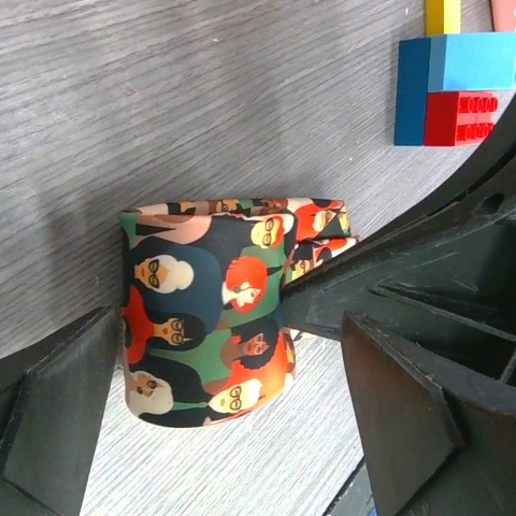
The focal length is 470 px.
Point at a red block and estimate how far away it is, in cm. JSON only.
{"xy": [458, 110], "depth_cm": 27.1}
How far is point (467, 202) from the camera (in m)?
0.14
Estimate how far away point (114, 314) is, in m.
0.15
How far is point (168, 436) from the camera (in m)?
0.20
